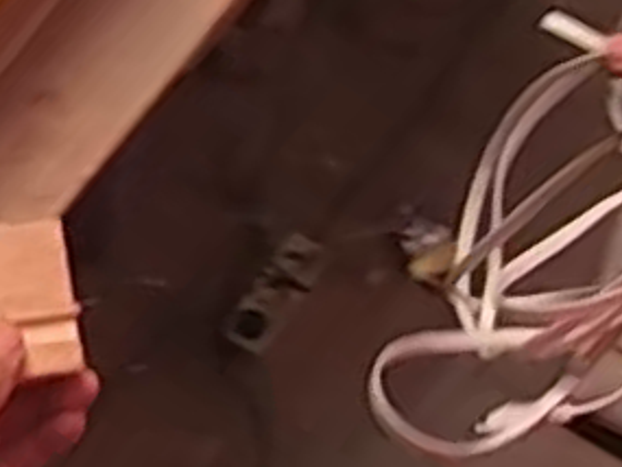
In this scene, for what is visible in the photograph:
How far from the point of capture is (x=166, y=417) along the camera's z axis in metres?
1.528

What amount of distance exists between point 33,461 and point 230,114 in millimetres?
1072

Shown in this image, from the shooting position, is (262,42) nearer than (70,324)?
No

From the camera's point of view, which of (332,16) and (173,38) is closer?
(173,38)

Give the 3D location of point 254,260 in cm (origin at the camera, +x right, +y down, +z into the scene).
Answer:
(-6.8, 3.2, 158.3)

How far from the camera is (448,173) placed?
1.655m

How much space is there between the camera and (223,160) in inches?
62.20

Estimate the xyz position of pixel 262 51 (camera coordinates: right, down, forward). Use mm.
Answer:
(-58, -218, 1596)

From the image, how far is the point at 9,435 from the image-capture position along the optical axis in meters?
0.541

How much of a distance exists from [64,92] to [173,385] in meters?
0.801

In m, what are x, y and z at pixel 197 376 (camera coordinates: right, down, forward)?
(-0.132, 0.167, 1.543)

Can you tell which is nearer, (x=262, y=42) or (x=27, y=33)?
(x=27, y=33)

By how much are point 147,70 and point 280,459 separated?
0.849 meters

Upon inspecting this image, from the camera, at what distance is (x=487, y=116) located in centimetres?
169.0

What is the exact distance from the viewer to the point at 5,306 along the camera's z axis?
0.518 m

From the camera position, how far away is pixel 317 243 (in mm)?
1606

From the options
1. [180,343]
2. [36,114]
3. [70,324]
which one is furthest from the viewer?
[180,343]

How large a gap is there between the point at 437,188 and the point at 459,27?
0.217m

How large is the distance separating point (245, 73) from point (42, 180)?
0.852 metres

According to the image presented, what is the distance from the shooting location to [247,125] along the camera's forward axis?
159.2 cm

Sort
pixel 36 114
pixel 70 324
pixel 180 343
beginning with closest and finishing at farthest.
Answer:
1. pixel 70 324
2. pixel 36 114
3. pixel 180 343

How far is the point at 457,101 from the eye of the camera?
168.7 cm

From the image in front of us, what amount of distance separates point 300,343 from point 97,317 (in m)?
0.238
